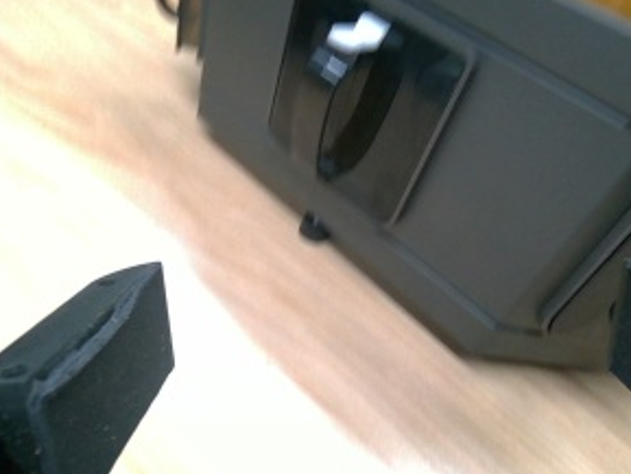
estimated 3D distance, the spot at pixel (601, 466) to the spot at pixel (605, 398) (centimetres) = 3.5
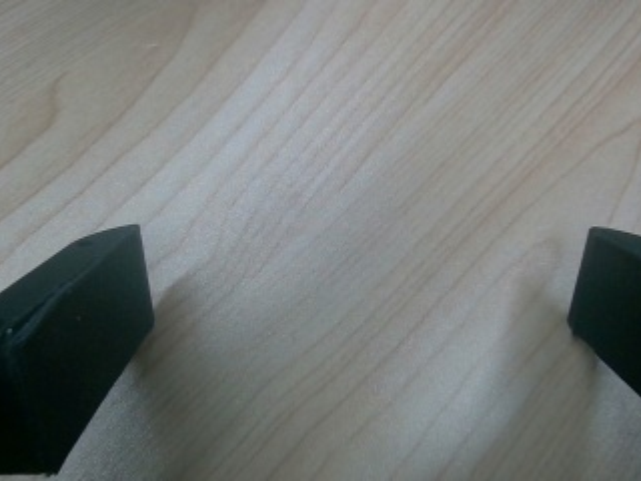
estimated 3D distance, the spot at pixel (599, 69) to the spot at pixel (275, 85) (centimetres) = 11.6
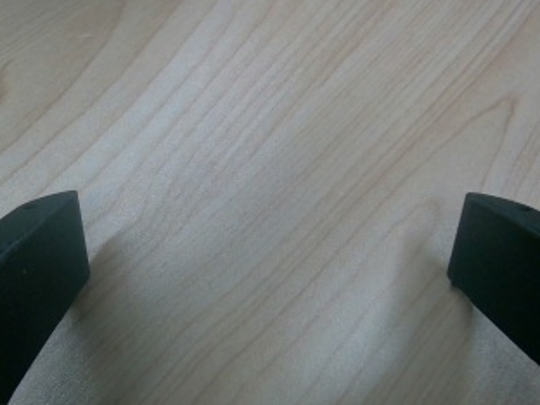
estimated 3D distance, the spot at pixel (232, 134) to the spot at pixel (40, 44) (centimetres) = 9.3
